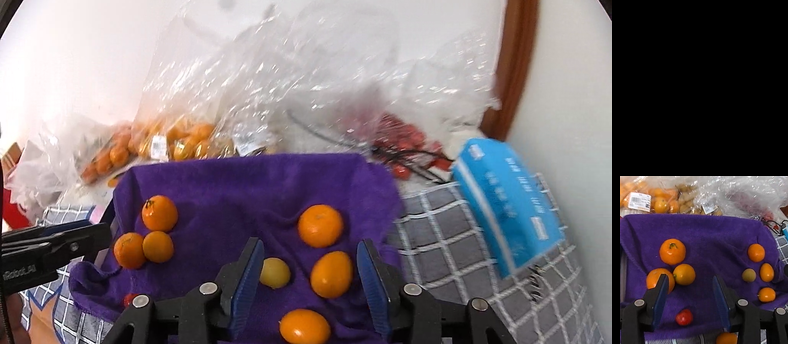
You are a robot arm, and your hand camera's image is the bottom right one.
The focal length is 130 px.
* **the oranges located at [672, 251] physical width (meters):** 0.04
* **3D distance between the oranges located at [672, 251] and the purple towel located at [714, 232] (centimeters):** 12
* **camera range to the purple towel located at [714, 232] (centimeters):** 28
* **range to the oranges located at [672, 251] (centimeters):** 20
